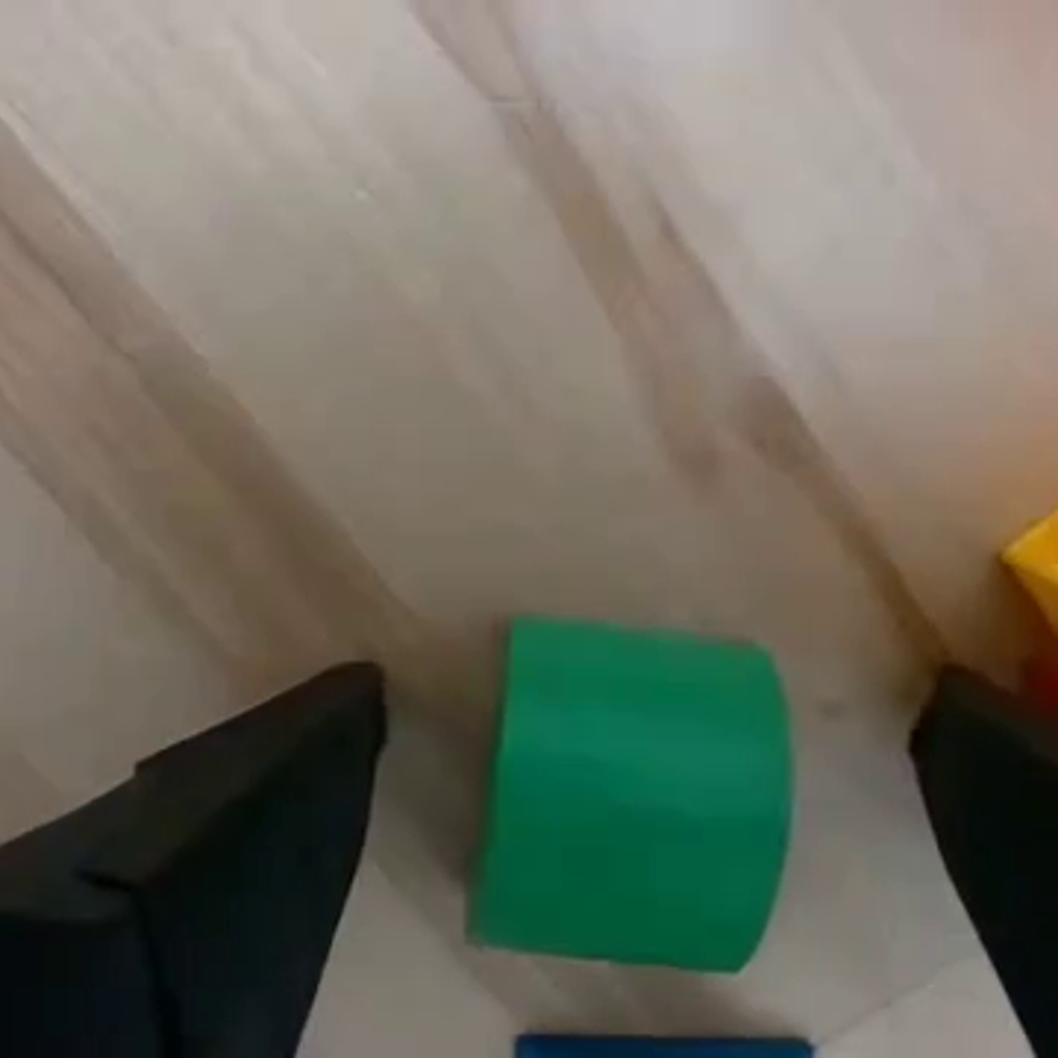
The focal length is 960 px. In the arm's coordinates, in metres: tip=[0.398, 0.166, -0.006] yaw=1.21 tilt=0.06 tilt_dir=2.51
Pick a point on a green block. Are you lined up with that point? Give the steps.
Green block: pixel (636, 792)
Spot straight below the gripper: (655, 695)
Gap right in the image ~ -0.004 m
Gap up in the image ~ 0.001 m
Image right, in the arm's axes = (cos(yaw), sin(yaw)) = (cos(1.21), sin(1.21)) = (0.353, 0.936)
Image up, in the arm's axes = (-sin(yaw), cos(yaw)) = (-0.936, 0.353)
Move = gap right * image right + gap up * image up = -0.004 * (0.353, 0.936) + 0.001 * (-0.936, 0.353) = (-0.002, -0.003) m
Target = tip + move = (0.398, 0.166) + (-0.002, -0.003) = (0.396, 0.163) m
Length of the move = sqrt((-0.002)**2 + (-0.003)**2) = 0.004 m
Lined up (within 0.02 m)? 0.004 < 0.02, so yes
